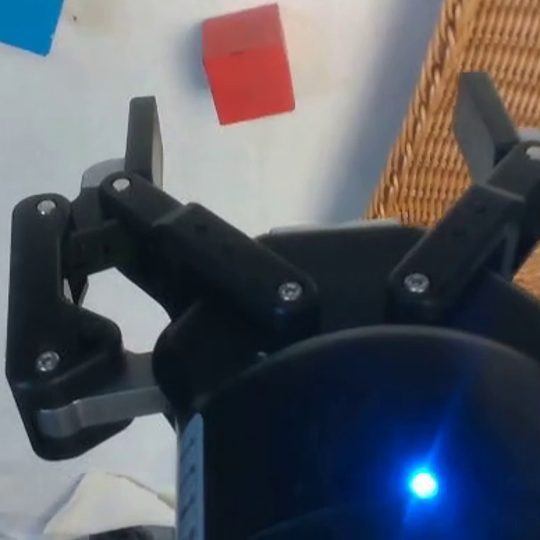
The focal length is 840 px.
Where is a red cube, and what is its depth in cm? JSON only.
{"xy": [244, 42], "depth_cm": 50.1}
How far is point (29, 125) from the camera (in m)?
0.588
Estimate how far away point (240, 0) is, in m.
0.528
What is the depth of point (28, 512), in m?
0.899
